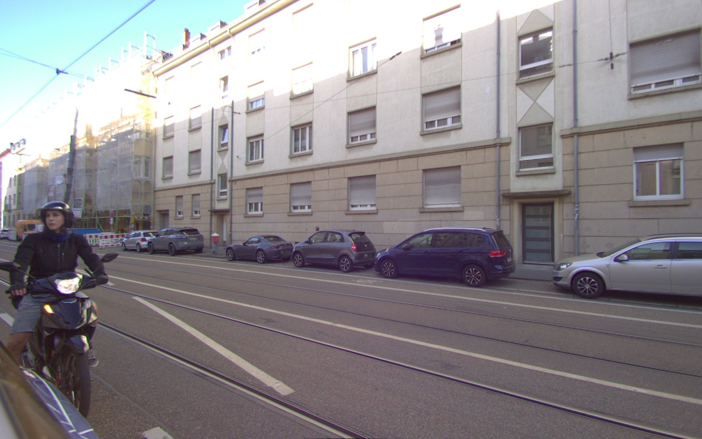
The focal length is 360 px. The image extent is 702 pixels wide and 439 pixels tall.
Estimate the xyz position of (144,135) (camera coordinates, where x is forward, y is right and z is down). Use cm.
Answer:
(3059, -1684, -674)

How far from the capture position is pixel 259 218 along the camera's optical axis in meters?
22.4

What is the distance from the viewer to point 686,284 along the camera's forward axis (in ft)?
25.0

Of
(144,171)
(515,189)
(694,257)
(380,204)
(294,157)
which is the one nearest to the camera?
(694,257)

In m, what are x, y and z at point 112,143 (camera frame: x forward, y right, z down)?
(32.54, -20.82, -6.47)

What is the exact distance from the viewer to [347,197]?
18272mm

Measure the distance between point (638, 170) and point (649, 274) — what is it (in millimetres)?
5046

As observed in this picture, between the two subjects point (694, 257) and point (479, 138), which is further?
point (479, 138)

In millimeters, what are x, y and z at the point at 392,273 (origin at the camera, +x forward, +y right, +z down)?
(11932, 1528, 1755)

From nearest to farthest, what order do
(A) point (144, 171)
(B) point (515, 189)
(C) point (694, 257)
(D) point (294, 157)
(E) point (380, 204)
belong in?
(C) point (694, 257) → (B) point (515, 189) → (E) point (380, 204) → (D) point (294, 157) → (A) point (144, 171)

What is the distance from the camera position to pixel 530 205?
13481mm

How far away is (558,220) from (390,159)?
23.6 ft

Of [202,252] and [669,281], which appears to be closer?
[669,281]

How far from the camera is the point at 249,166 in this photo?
76.0 ft

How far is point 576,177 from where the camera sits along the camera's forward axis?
1215 centimetres

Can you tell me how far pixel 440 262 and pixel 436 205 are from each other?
202 inches

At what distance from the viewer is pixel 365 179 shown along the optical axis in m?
17.8

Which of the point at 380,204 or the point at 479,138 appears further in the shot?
the point at 380,204

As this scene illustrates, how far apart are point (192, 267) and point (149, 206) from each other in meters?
19.3

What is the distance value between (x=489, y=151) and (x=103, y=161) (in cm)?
3423

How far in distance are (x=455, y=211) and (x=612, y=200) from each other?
5146mm

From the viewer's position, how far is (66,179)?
40352 mm

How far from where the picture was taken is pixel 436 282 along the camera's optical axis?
11117mm
